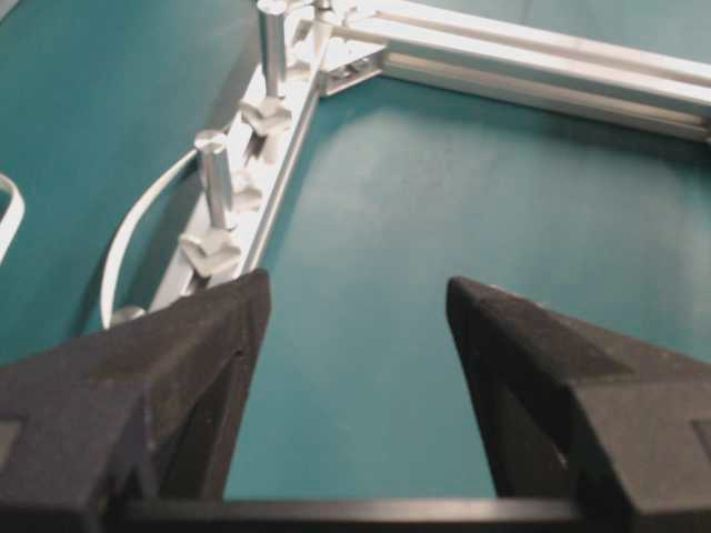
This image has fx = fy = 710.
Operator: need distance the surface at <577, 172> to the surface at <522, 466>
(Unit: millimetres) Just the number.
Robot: 280
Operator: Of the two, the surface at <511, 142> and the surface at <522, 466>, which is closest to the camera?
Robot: surface at <522, 466>
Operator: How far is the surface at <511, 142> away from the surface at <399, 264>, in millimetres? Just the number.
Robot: 103
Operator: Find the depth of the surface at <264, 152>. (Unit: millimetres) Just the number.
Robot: 332
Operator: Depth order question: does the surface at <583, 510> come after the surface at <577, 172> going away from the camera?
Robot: nope
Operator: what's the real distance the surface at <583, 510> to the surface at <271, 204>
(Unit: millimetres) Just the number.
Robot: 257
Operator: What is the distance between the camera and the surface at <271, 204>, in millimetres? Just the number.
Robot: 328
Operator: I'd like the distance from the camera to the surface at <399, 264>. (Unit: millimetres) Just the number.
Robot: 336
